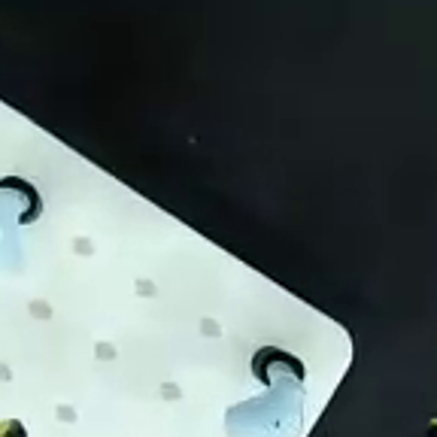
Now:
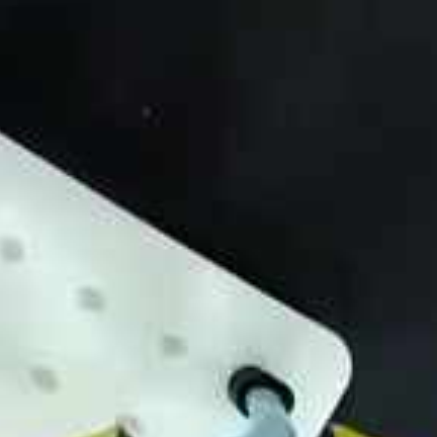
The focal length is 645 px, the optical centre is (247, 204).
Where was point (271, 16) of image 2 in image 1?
[297, 64]
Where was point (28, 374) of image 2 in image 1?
[91, 347]
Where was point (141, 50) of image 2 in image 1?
[191, 88]
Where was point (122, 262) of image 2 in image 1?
[173, 257]
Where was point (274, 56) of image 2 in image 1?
[298, 96]
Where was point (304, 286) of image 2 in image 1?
[318, 285]
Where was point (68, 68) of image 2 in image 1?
[131, 100]
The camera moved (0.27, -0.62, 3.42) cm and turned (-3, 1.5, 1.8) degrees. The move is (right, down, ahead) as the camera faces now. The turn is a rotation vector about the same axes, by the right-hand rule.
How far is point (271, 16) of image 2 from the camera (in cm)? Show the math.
In image 1: (297, 64)
Lens distortion: too large to triangulate
Depth by eye ≈ 15.2 cm
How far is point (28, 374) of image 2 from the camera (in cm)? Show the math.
In image 1: (91, 347)
Lens distortion: too large to triangulate
Depth by eye ≈ 12.5 cm
